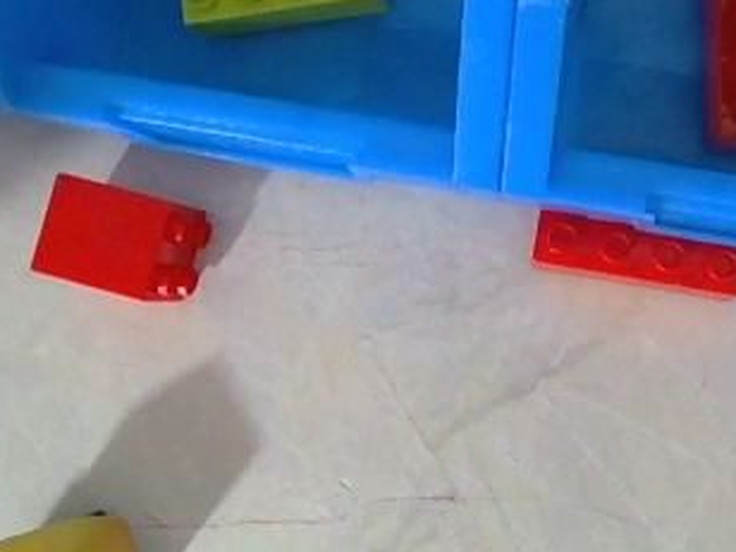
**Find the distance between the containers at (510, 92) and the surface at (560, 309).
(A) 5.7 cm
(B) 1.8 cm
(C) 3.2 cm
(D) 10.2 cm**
D

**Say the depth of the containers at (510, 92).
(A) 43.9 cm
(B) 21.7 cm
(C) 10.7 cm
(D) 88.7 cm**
B

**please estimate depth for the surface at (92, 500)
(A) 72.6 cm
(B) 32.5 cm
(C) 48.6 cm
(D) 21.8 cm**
B

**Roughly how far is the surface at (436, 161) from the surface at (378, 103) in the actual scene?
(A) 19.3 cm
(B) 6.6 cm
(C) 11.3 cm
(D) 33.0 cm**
B

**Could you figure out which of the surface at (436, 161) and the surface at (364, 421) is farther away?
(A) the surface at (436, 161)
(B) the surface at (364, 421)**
B

